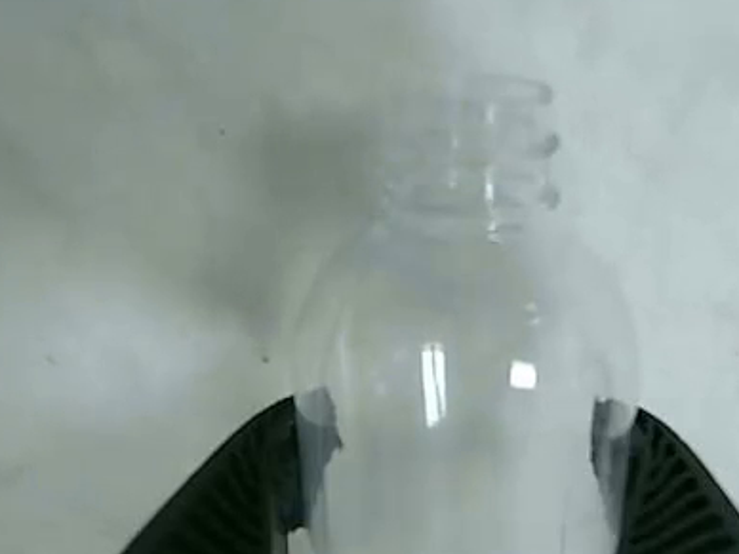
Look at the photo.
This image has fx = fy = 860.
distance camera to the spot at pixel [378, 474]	14 centimetres
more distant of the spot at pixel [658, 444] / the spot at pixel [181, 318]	the spot at pixel [181, 318]
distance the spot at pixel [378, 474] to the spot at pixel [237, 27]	7 centimetres
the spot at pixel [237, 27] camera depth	13 centimetres
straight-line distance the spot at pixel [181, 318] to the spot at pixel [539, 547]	7 centimetres
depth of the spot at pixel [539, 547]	14 centimetres
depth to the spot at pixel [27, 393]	15 centimetres
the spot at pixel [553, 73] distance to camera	13 centimetres
